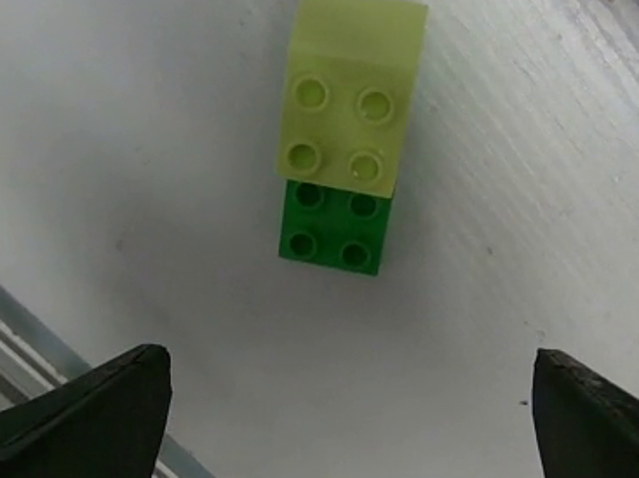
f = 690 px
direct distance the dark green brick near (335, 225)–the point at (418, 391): 7.0 centimetres
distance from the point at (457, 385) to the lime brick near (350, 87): 11.1 centimetres
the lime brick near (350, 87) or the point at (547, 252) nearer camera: the lime brick near (350, 87)
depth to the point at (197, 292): 23.2 centimetres
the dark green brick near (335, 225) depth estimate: 20.3 centimetres
